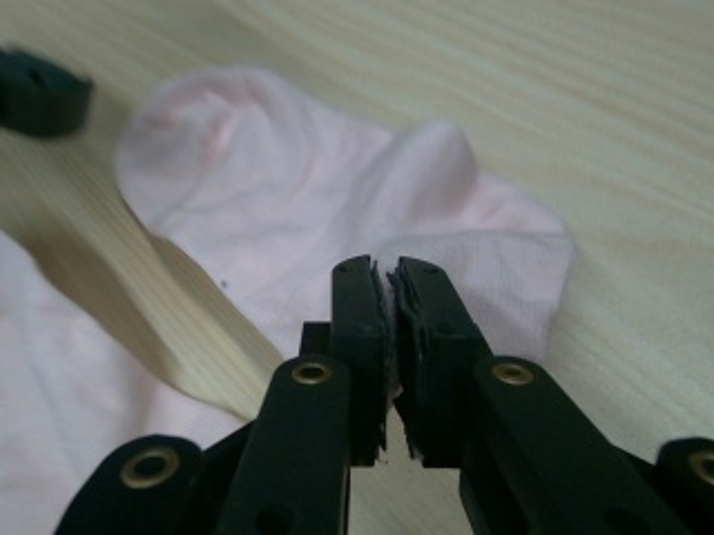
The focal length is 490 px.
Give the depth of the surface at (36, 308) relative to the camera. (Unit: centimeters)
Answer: From the lens, the surface at (36, 308) is about 14.0cm away.
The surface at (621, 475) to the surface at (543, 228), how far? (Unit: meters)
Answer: The 3D distance between the surface at (621, 475) and the surface at (543, 228) comes to 0.095m.
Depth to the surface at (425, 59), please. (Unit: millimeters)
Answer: From the lens, the surface at (425, 59) is about 187mm away.
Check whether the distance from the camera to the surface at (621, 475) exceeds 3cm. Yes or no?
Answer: Yes
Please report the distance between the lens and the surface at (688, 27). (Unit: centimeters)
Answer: The surface at (688, 27) lies at roughly 17.0cm from the camera.
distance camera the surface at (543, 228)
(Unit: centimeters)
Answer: The range from the camera to the surface at (543, 228) is 13.6cm.
